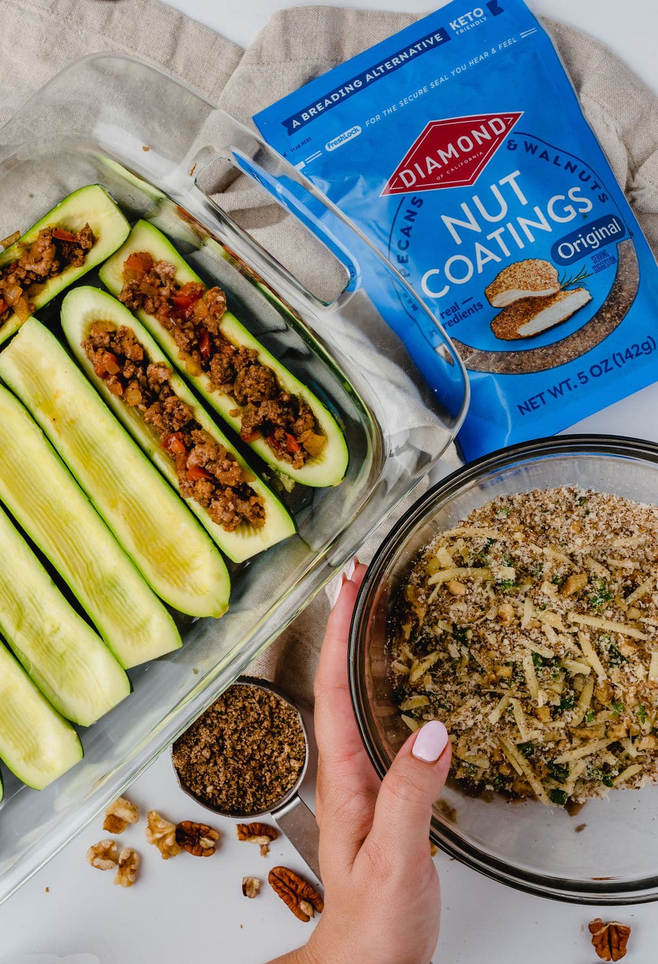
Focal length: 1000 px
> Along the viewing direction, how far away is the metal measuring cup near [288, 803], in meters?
0.479
